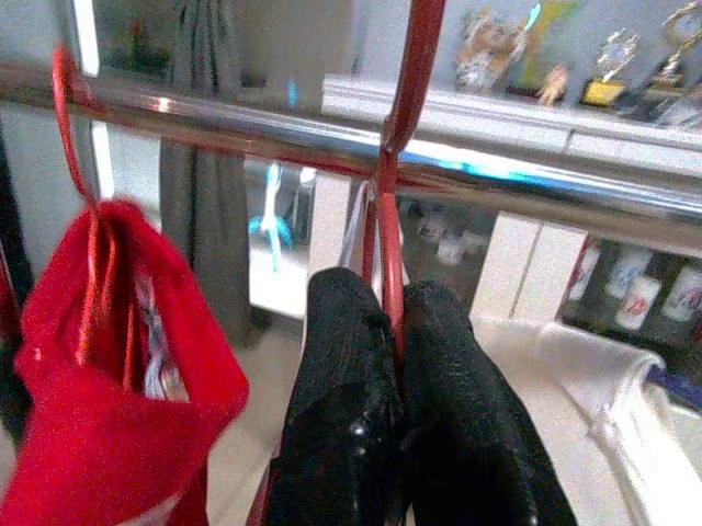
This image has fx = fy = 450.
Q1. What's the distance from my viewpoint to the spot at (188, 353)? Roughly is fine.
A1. 240 millimeters

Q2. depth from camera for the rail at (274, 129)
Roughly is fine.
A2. 152 millimeters

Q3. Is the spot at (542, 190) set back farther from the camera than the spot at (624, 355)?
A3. no

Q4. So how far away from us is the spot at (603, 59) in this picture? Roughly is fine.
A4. 829 millimeters

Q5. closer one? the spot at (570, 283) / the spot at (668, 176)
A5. the spot at (668, 176)

